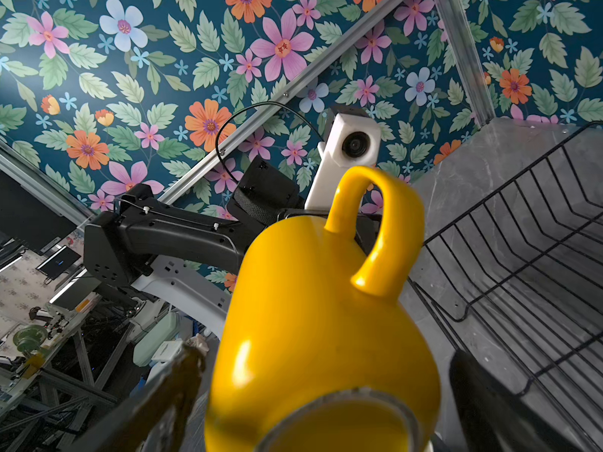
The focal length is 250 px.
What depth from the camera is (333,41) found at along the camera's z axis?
608 millimetres

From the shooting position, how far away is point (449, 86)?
0.67 meters

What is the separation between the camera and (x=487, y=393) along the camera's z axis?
0.07 m

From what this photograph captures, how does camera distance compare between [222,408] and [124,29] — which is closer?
[222,408]

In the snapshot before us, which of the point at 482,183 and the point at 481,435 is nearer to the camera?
the point at 481,435

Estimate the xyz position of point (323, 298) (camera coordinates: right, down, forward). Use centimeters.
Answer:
(0.8, 2.2, 8.3)

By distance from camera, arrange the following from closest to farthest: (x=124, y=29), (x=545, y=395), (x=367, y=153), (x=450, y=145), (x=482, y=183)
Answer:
1. (x=367, y=153)
2. (x=545, y=395)
3. (x=482, y=183)
4. (x=124, y=29)
5. (x=450, y=145)

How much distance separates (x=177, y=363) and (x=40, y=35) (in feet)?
2.66

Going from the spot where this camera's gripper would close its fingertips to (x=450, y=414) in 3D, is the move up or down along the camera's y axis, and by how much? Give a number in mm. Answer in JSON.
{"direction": "down", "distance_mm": 183}

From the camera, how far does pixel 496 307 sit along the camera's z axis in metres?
0.36

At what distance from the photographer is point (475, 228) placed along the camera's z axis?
47.4cm

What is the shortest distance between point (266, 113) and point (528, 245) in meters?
0.60

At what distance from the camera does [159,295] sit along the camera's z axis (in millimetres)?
436

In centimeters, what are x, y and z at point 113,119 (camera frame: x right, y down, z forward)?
(-45.0, -24.2, 64.1)

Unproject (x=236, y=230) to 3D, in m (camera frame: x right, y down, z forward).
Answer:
(-0.083, 0.005, 0.339)

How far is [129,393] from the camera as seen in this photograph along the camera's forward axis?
3.23 metres

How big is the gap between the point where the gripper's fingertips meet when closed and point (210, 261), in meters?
0.29

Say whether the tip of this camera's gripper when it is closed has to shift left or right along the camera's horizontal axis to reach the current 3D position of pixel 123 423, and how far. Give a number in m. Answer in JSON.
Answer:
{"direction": "left", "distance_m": 0.049}

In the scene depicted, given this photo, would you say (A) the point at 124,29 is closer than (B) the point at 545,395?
No

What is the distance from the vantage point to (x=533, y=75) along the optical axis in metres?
0.51

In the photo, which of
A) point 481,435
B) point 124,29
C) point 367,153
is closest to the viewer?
point 481,435

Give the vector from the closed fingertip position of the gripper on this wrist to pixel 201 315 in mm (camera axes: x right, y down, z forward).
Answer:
(-178, 98, 364)

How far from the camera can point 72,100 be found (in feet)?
2.03

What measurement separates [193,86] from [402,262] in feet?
2.30

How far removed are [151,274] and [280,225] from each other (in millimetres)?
357

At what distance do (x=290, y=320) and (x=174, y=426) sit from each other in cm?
5.1

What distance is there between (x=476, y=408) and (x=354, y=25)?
71.3cm
